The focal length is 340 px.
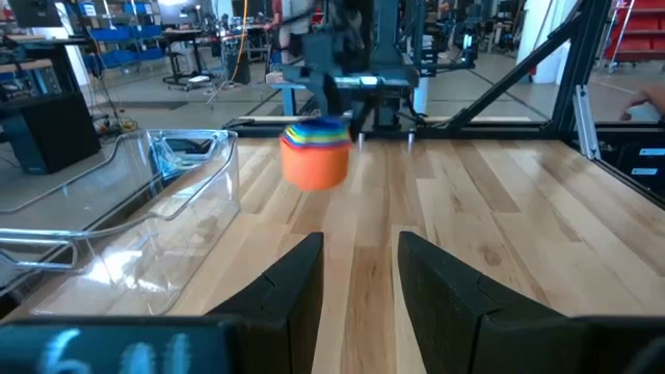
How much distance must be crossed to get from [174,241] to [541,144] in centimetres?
69.8

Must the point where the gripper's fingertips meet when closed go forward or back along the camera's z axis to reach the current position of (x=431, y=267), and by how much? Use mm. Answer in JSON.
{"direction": "back", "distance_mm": 30}

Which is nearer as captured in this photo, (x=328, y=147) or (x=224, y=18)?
(x=328, y=147)

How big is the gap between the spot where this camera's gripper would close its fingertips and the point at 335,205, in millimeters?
380

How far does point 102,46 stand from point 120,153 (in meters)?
4.42

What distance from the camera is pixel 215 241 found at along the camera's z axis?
415mm

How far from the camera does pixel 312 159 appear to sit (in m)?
0.38

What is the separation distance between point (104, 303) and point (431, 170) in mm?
493

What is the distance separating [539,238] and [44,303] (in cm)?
53.9

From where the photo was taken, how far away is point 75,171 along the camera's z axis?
9.567ft

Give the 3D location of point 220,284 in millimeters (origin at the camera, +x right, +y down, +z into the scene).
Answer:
(-118, 98, 347)

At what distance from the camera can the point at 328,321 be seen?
0.30 meters

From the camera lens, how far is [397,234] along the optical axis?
419 millimetres

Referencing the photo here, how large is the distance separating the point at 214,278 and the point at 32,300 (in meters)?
0.17

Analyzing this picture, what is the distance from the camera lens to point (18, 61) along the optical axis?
2.90 m

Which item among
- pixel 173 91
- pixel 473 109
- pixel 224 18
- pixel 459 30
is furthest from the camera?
pixel 173 91

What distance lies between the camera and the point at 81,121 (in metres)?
3.16

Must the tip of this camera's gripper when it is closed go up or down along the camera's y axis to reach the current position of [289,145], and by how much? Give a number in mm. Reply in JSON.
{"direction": "up", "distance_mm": 68}

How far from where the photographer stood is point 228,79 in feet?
15.72

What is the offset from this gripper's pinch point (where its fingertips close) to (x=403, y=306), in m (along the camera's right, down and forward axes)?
(0.054, 0.090, 0.203)

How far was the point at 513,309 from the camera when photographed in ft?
0.20

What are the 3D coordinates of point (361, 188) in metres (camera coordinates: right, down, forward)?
(0.041, -0.002, 0.531)

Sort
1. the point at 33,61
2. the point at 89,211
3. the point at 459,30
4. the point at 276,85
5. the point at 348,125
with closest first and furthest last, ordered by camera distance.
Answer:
the point at 348,125, the point at 89,211, the point at 459,30, the point at 276,85, the point at 33,61

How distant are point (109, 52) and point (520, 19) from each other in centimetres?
520.8

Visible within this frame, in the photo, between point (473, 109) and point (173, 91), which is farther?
point (173, 91)

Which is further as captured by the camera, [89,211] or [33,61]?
[33,61]

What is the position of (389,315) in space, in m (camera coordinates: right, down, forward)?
(0.049, 0.114, 0.304)
